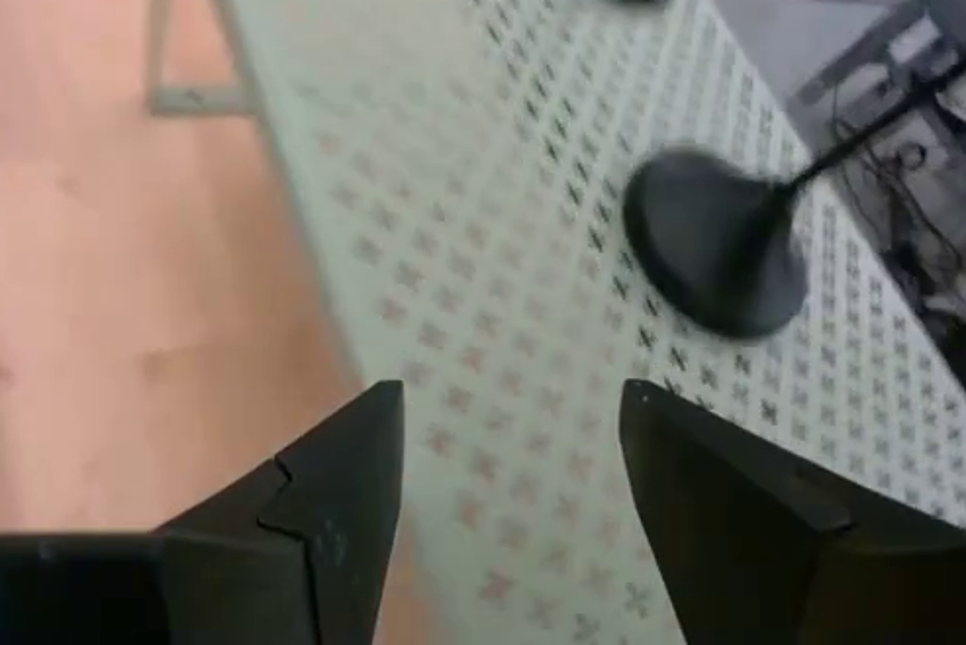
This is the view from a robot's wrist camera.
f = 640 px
Input: how much the gripper must go left-right, up-down and front-back for touching the stand at x=716, y=253, in cm?
Output: Right by 6.5 centimeters / up by 0.4 centimeters / forward by 7.8 centimeters
